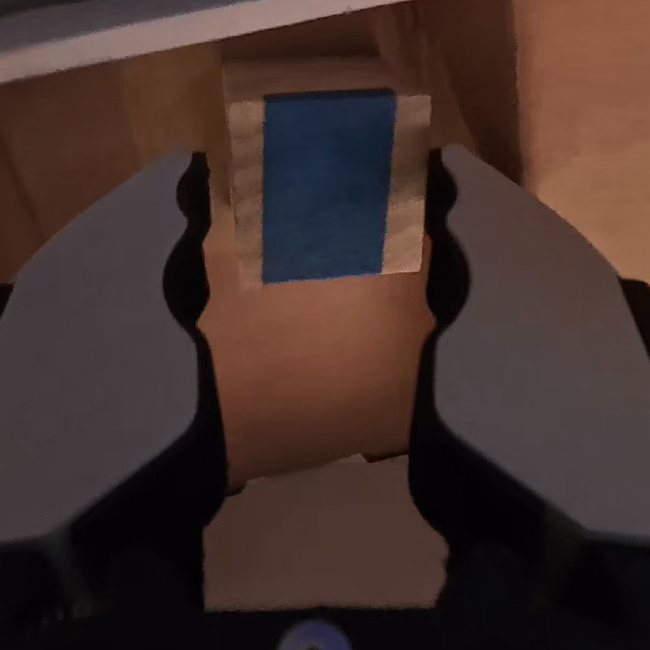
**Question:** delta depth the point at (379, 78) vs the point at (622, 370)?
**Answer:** Measured from the camera, the point at (379, 78) sits behind the point at (622, 370) by 4.6 cm.

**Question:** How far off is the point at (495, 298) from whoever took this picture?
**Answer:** The range from the camera to the point at (495, 298) is 9.1 cm.

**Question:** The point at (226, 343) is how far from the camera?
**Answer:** The camera sees the point at (226, 343) at a depth of 19.4 cm.

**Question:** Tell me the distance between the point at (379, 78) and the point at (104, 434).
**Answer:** A straight line from the point at (379, 78) to the point at (104, 434) would be 8.8 cm long.

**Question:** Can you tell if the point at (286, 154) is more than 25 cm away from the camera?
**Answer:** no

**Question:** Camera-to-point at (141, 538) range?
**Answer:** The camera is separated from the point at (141, 538) by 7.4 cm.

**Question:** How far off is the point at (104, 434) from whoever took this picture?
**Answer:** The range from the camera to the point at (104, 434) is 7.6 cm.

